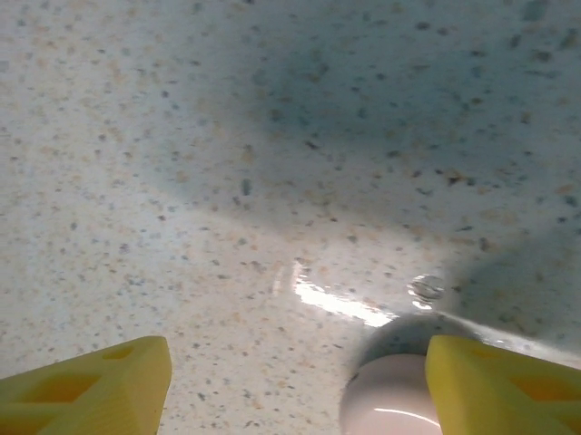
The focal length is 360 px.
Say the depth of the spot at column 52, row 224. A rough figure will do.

7 inches

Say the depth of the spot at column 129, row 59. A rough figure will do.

5 inches

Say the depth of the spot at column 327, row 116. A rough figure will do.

4 inches

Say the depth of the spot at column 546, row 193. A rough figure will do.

3 inches

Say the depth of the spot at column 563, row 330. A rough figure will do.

4 inches

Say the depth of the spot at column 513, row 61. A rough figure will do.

3 inches

